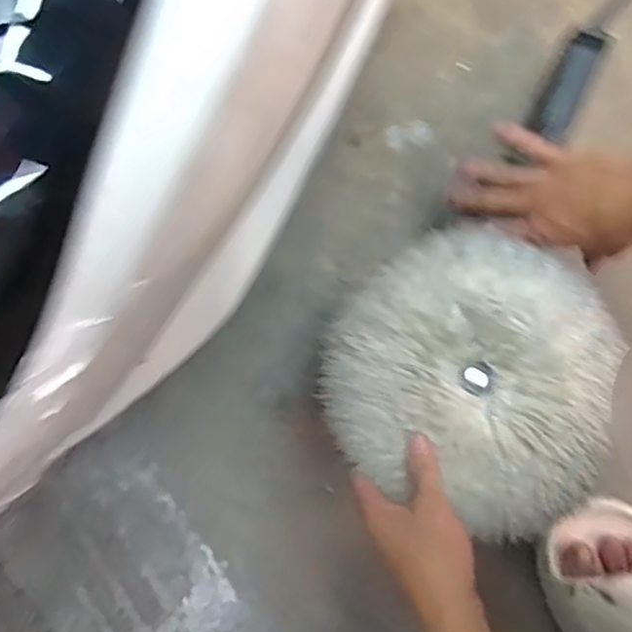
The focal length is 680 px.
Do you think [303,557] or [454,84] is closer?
[303,557]

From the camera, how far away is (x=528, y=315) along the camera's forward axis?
53.1cm

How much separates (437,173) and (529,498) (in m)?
0.32

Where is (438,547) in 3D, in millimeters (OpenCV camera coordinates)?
(77, 148, 467)

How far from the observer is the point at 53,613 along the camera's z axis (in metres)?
0.62

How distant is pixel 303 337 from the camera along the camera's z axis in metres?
0.66

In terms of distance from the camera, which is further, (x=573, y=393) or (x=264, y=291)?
(x=264, y=291)

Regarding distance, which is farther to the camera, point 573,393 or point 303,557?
point 303,557

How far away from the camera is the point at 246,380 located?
653mm

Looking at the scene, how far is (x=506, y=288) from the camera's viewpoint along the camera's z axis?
0.54 metres

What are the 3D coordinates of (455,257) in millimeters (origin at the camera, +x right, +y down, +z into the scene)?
(107, -47, 546)

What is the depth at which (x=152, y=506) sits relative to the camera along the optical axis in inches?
25.01

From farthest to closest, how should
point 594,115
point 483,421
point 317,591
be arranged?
point 594,115
point 317,591
point 483,421

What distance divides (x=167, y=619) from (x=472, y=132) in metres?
0.55

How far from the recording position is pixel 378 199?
0.69m

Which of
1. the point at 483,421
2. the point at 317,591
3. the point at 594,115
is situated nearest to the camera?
the point at 483,421

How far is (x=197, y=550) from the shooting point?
636 millimetres

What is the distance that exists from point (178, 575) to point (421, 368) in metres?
0.30

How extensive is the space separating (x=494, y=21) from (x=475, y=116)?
115 mm

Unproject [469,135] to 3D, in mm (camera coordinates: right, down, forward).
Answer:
(155, -184, 701)

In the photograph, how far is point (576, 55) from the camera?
0.66 m

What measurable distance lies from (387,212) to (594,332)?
0.23 meters

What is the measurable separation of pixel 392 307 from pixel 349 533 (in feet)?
0.76
